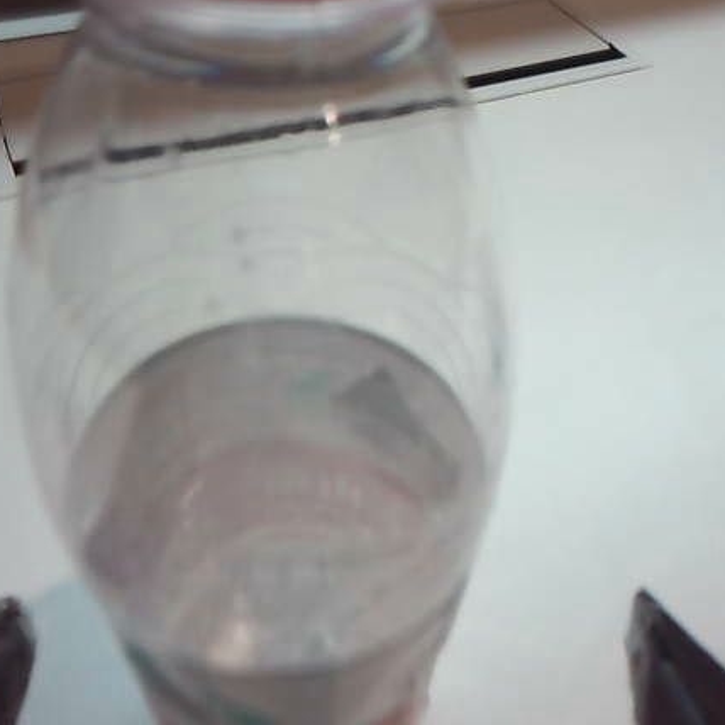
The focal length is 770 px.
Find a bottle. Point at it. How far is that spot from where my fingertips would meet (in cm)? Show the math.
Where the fingertips would meet: at (322, 628), depth ≈ 9.5 cm
Bottle: at (265, 387), depth ≈ 29.7 cm
Forward = object depth - fingertip depth = 29.7 - 9.5 = 20.2 cm
Right of the fingertips ≈ -4.2 cm
Down from the fingertips ≈ -1.2 cm
Distance = √(forward² + right² + down²) = √(20.2² + (-4.2)² + (-1.2)²) = 20.7 cm
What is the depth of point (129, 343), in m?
0.308
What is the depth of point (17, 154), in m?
0.389
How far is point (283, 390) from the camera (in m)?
0.297
